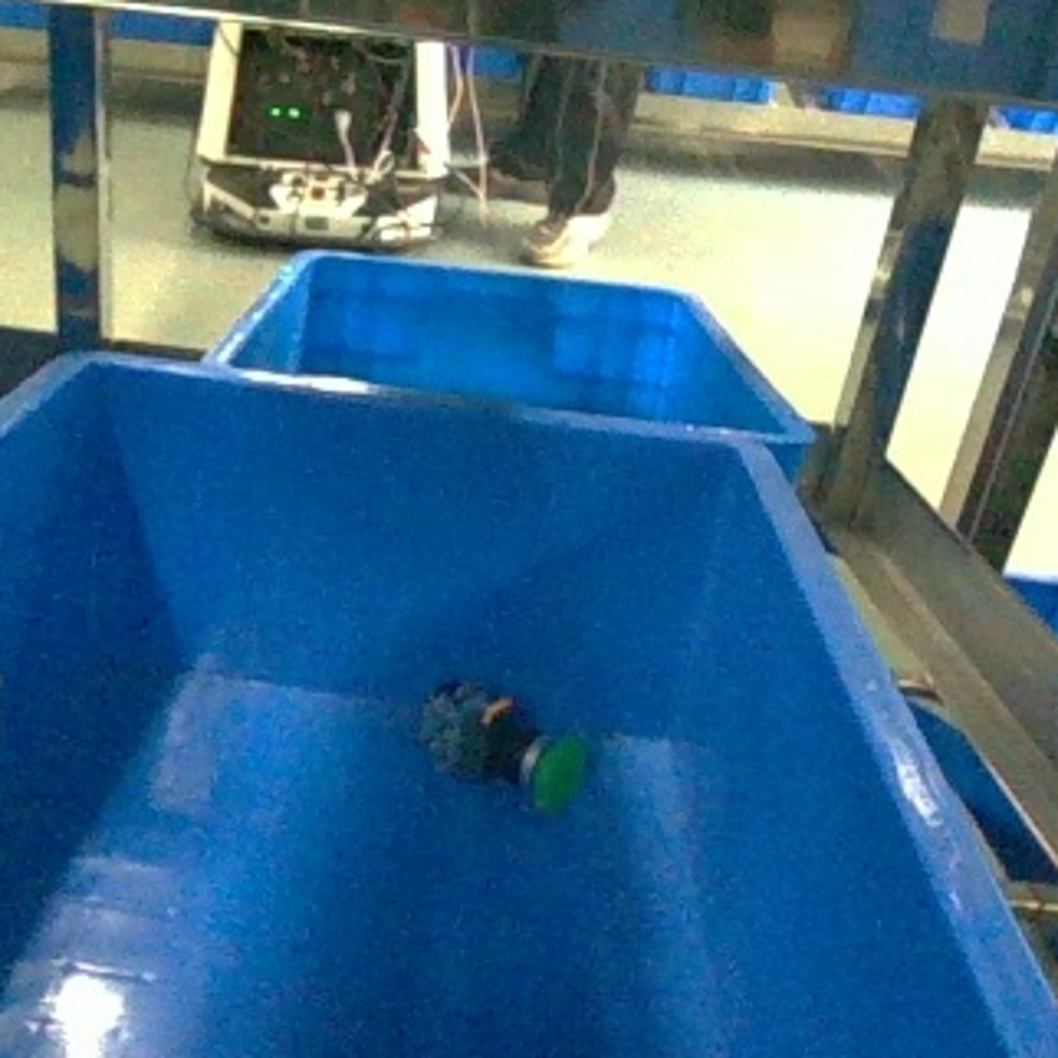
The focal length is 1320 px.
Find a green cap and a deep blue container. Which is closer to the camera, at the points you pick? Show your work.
Green cap: at (556, 777), depth ≈ 61.3 cm
Deep blue container: at (612, 349), depth ≈ 110.1 cm
Compare the depths: 61.3 < 110.1
Answer: green cap
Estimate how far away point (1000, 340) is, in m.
1.02
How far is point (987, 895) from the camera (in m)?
0.32
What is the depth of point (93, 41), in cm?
97.2
